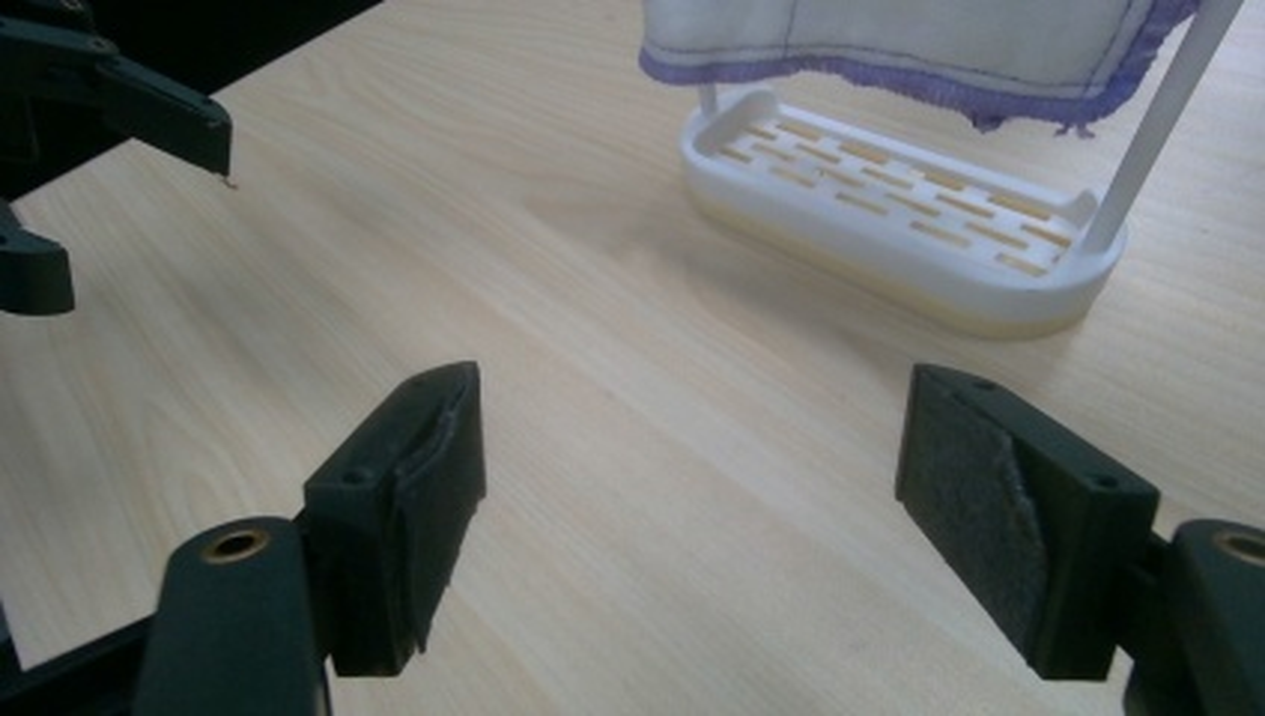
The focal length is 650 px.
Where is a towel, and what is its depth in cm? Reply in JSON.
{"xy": [989, 58], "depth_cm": 16.7}
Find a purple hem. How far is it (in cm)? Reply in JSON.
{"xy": [989, 105], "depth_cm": 17.4}
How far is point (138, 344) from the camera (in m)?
0.288
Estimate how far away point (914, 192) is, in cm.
24.8
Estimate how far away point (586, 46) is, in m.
0.384
